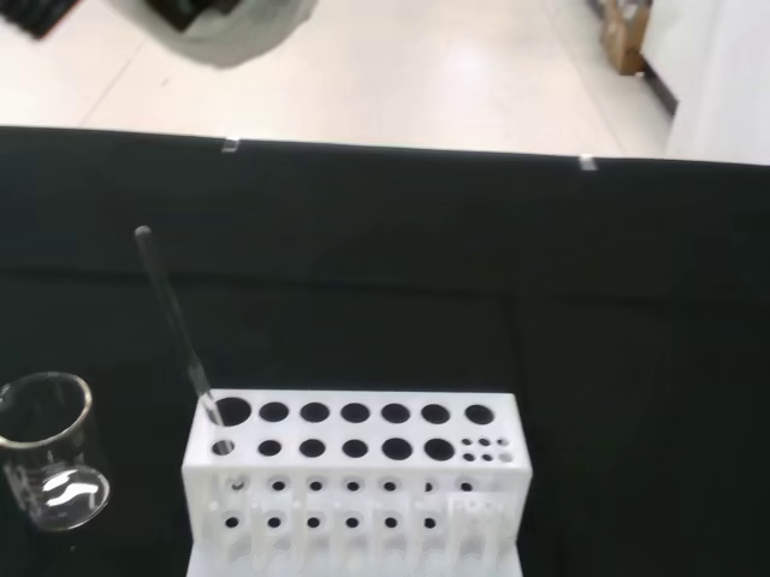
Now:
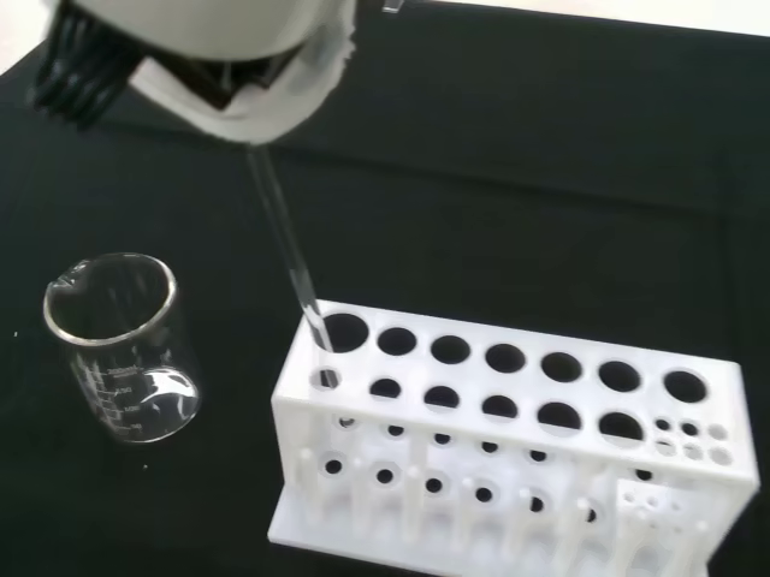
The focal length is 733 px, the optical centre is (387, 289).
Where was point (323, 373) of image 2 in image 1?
[219, 443]
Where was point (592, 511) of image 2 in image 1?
[432, 520]
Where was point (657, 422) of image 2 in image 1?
[463, 441]
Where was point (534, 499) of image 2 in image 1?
[390, 518]
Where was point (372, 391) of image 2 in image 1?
[259, 450]
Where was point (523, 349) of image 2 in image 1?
[367, 404]
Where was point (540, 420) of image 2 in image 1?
[384, 452]
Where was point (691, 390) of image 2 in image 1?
[484, 416]
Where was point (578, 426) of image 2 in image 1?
[409, 452]
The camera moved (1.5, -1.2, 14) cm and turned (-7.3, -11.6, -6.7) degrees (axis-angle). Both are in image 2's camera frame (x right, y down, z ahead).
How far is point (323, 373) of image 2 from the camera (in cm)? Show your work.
Match in image 1: (219, 443)
Lens distortion: small
Corrected for the turn = (219, 443) rotated by (7.3, 11.6, 6.7) degrees = (361, 333)
Disparity in y = 333 - 373 = -40 px
Pixels from centre = 333 - 289 = 44 px
Depth = (focal length · move down - pixels from centre · move ahead) / disparity = (733 · (-1.2) - 44 · 14) / (-40) = (-879.6 - 616) / (-40) = -1495.6 / (-40) = 37.4 cm
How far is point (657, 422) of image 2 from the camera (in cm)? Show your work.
Match in image 1: (463, 441)
Lens distortion: small
Corrected for the turn = (463, 441) rotated by (7.3, 11.6, 6.7) degrees = (602, 366)
Disparity in y = 366 - 422 = -56 px
Pixels from centre = 366 - 289 = 77 px
Depth = (focal length · move down - pixels from centre · move ahead) / disparity = (733 · (-1.2) - 77 · 14) / (-56) = (-879.6 - 1078) / (-56) = -1957.6 / (-56) = 35.0 cm
